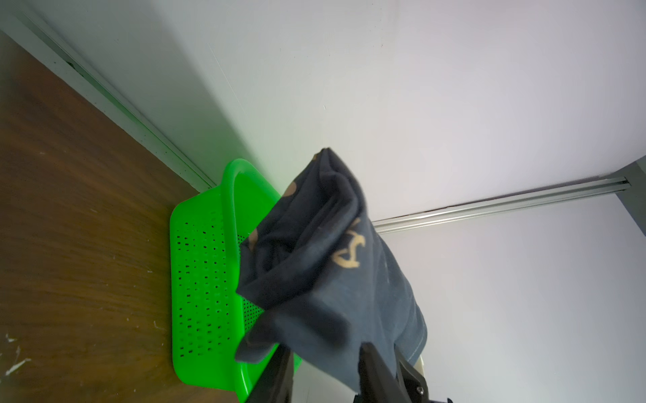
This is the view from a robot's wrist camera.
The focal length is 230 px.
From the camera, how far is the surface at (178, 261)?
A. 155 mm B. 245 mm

B

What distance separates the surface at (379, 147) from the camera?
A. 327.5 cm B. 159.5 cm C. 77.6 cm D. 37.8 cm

D

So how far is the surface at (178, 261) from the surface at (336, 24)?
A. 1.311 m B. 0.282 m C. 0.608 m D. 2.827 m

B

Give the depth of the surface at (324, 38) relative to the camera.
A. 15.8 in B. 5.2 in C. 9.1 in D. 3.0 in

C

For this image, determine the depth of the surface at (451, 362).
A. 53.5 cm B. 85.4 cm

A

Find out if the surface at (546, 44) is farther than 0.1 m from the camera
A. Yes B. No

A

